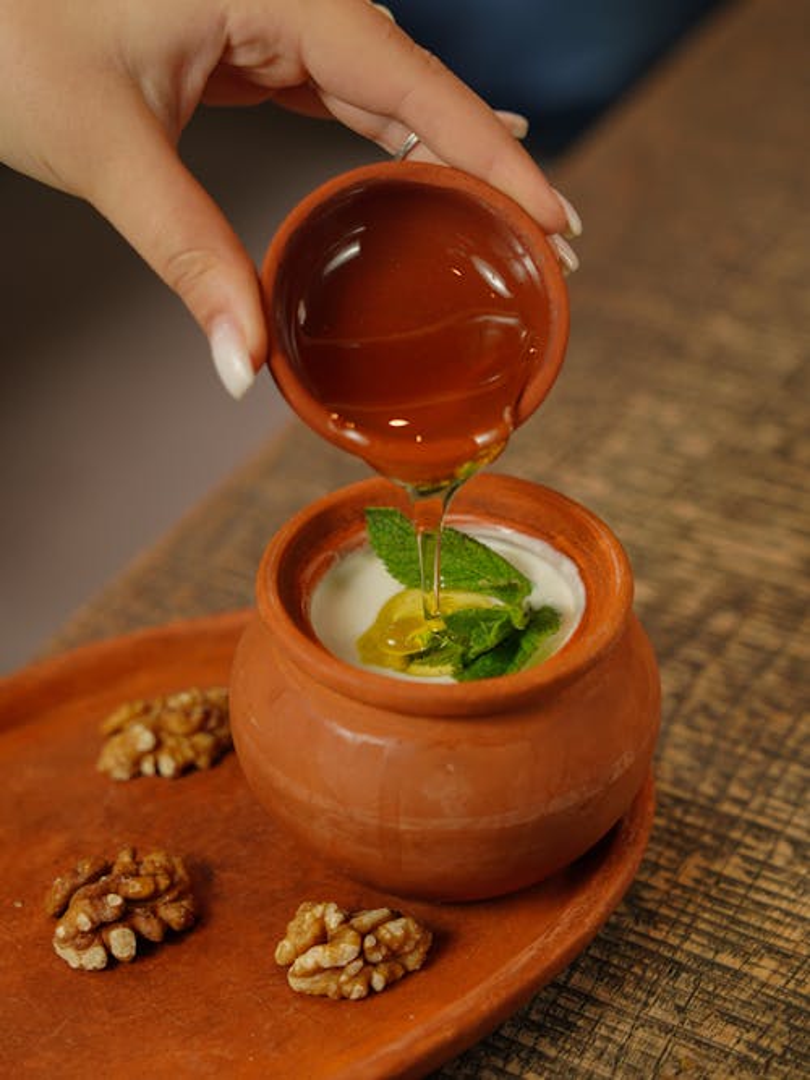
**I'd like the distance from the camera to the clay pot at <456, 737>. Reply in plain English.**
The camera is 50.3cm from the clay pot at <456, 737>.

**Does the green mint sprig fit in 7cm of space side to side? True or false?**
true

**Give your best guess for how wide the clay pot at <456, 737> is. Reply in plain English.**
9.2cm, roughly.

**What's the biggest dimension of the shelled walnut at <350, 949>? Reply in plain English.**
Around 3.4cm long.

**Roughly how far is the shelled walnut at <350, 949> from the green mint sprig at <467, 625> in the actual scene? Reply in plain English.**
roughly 7.6cm

